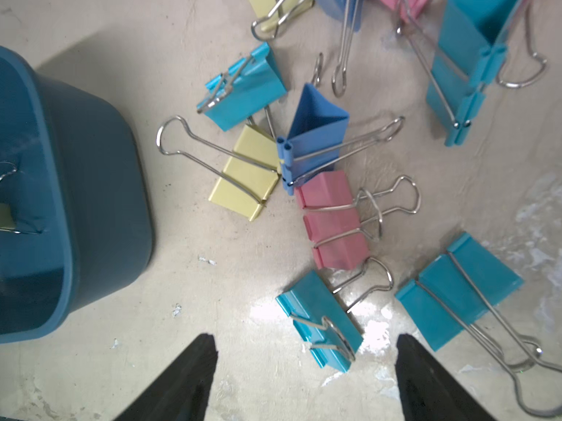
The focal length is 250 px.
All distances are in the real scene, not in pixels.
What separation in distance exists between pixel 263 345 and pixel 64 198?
14.6 centimetres

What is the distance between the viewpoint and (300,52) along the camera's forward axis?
0.156 meters

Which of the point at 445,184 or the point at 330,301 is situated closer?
the point at 445,184

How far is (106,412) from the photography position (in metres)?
0.247

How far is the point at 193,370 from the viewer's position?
8.2cm

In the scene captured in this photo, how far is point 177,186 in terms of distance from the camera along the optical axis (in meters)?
0.199

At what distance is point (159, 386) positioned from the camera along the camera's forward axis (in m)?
0.072

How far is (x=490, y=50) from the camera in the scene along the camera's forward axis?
0.244 ft

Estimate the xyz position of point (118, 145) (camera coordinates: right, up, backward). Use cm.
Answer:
(-11.5, 4.4, -18.9)

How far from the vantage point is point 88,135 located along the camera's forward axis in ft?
0.551

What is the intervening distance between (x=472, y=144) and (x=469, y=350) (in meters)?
0.107

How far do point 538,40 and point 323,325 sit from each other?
17.5 centimetres

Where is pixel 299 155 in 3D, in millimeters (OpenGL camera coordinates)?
(9, 24, -114)

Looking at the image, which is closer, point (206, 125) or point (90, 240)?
point (90, 240)

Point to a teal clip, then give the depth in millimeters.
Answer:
(319, 320), 139 millimeters

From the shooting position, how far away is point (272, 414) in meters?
0.180

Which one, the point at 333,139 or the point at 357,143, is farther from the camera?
the point at 357,143

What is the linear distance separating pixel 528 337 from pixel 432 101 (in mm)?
128
